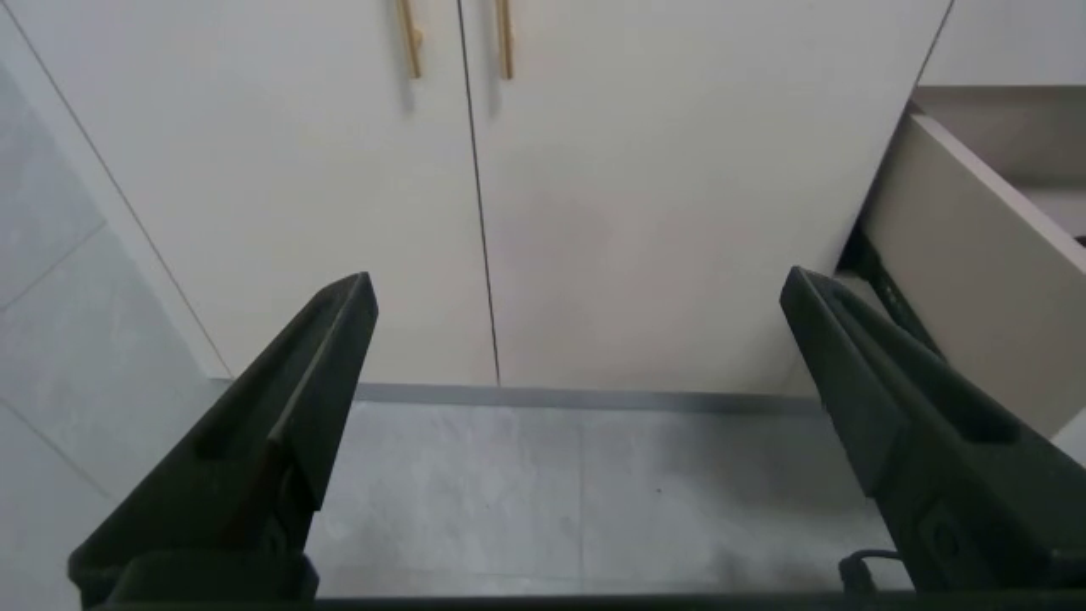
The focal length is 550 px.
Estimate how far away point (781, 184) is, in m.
0.567
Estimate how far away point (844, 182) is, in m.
0.563
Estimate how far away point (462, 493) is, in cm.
81.2
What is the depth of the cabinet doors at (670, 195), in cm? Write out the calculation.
Physical size: about 40.4 cm
Edge pixels: (482, 195), (864, 195)
Apparent size = 864 - 482 = 382 px
Distance from the camera = focal length * physical size / apparent size = 550 * 40.4 / 382 = 58.2 cm
